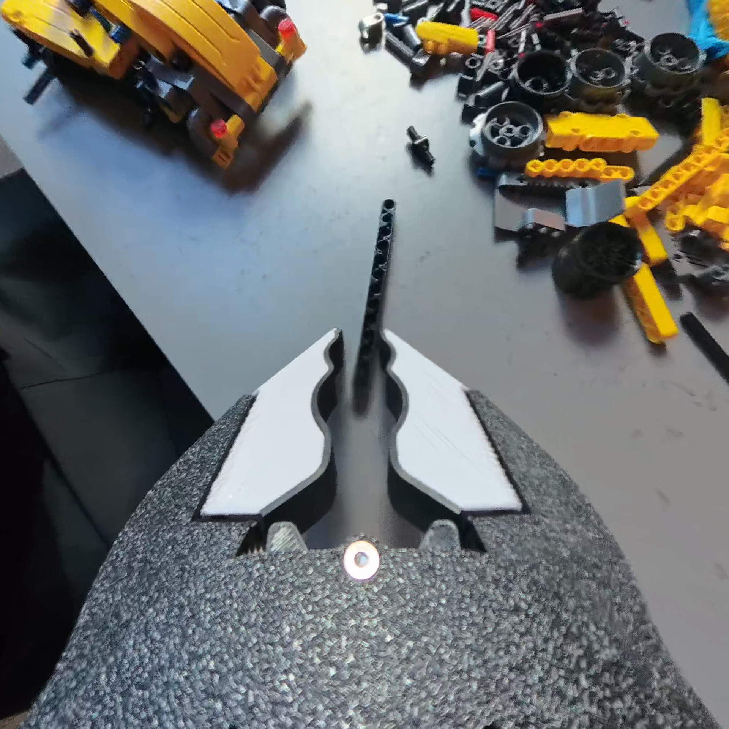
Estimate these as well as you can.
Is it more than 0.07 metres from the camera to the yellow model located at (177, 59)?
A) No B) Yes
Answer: B)
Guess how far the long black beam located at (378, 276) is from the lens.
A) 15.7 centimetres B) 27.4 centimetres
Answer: A)
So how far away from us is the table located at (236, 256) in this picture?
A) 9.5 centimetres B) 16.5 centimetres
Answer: B)
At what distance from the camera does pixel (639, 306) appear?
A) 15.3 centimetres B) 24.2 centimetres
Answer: A)
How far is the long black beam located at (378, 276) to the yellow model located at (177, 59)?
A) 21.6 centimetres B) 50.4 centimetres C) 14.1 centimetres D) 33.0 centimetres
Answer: C)
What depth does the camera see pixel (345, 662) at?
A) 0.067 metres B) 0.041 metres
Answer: B)
